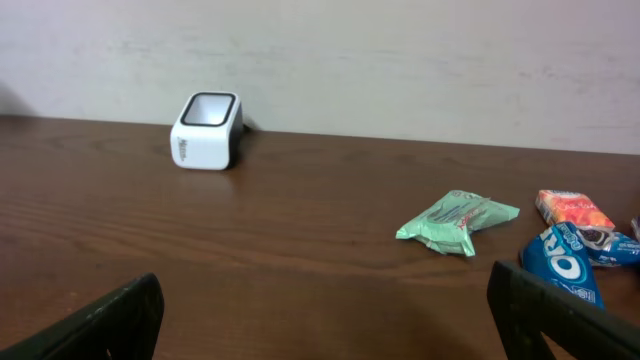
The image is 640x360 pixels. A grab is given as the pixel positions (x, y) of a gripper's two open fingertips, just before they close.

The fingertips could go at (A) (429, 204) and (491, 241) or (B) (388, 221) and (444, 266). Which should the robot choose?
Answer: A

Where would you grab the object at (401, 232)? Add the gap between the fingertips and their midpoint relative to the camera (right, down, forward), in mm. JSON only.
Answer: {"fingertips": [[424, 206], [481, 246]], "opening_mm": 83, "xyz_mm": [156, 54, 379]}

